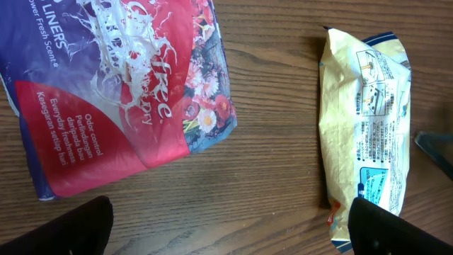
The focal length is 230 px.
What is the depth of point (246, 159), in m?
0.217
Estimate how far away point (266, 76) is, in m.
0.220
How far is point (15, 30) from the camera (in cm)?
11.0
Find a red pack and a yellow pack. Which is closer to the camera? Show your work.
Red pack: at (127, 92), depth ≈ 12.4 cm
Yellow pack: at (368, 112), depth ≈ 22.1 cm
Comparison: 12.4 < 22.1
Closer: red pack
